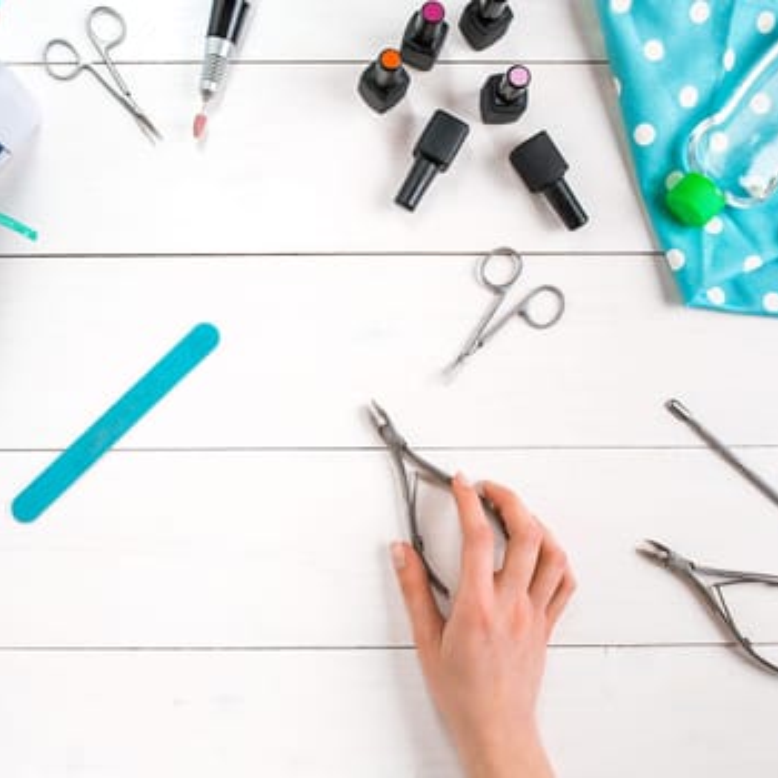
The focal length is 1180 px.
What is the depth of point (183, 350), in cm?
76.7
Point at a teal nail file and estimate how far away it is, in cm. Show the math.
Location: (114, 423)
Opposite edges: (16, 519), (214, 327)
Size in pixels = √((214 − 16)² + (519 − 327)²) = 276 px
True size ≈ 17.8 cm
Distance from the camera = focal length × true size ÷ size in pixels = 1180 × 17.8 ÷ 276 = 76.1 cm
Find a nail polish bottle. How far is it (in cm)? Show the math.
Location: (432, 156)
Opposite edges: (403, 205), (454, 116)
Size in pixels = √((454 − 403)² + (205 − 116)²) = 103 px
True size ≈ 6.5 cm
Distance from the camera = focal length × true size ÷ size in pixels = 1180 × 6.5 ÷ 103 = 74.5 cm
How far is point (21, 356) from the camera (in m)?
0.771
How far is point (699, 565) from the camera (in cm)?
76.7
